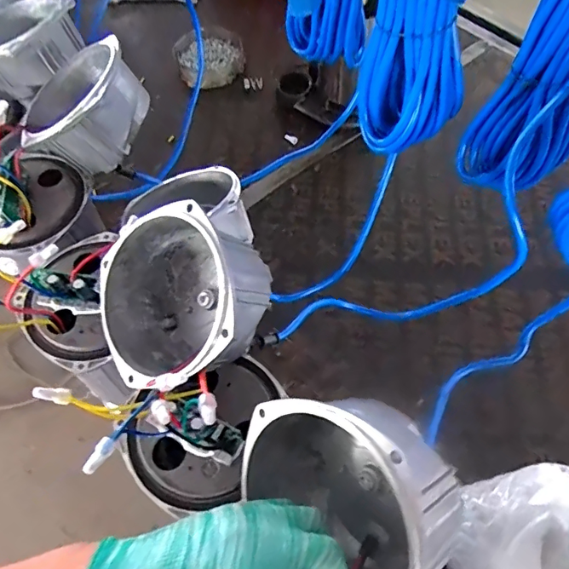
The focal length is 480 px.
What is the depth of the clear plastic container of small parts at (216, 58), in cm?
95.9
